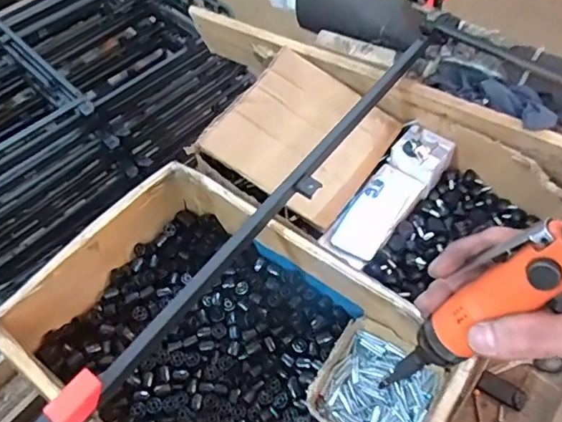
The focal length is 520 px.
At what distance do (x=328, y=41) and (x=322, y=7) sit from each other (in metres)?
0.074

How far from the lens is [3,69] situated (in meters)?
1.653

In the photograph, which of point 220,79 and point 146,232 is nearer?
point 146,232

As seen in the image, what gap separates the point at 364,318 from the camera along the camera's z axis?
74.3 cm

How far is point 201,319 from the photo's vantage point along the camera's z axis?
801mm

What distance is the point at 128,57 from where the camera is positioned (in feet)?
6.610

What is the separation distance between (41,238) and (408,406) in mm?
1191

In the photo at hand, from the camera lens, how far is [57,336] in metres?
0.768

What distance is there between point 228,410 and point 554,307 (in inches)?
21.31

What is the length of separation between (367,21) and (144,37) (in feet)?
4.035

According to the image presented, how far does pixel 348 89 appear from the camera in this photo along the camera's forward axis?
36.08 inches

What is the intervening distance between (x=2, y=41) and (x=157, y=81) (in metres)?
0.443

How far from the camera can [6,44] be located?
151.3 cm

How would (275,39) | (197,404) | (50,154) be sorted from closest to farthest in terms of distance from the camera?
(197,404) < (275,39) < (50,154)

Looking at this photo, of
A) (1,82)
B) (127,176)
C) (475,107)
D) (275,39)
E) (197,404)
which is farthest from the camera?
(1,82)

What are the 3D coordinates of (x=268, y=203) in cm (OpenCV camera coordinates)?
(-1.7, -1.0, 72.0)

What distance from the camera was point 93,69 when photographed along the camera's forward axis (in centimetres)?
198.7

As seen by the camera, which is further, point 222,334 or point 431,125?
point 431,125

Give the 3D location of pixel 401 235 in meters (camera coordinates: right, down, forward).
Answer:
(0.202, 0.041, 0.849)

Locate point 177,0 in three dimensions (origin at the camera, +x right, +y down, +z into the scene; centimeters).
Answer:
(-35.8, -73.1, 181.1)

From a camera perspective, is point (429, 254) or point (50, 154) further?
point (50, 154)

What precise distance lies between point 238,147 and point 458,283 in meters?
0.554

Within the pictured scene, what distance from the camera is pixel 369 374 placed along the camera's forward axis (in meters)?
0.743
